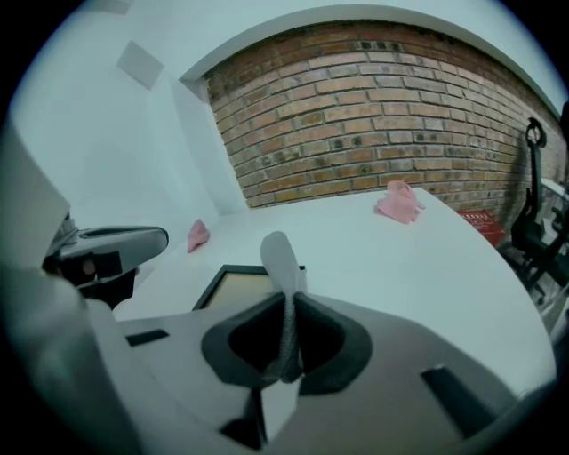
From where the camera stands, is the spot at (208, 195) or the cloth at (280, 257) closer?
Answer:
cloth at (280, 257)
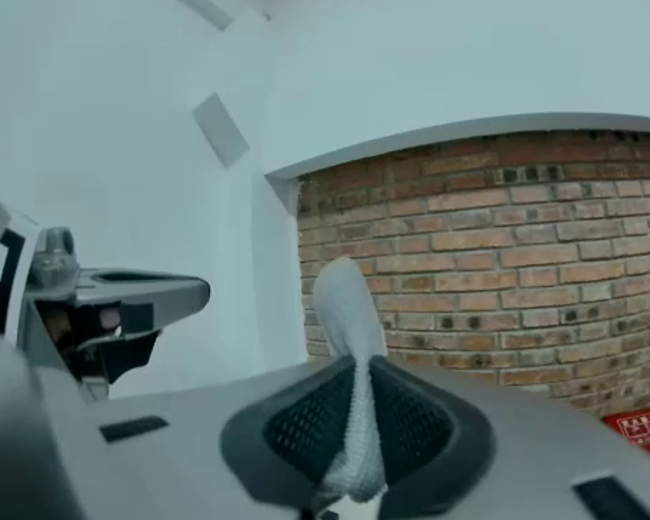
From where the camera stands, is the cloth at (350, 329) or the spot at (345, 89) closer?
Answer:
cloth at (350, 329)
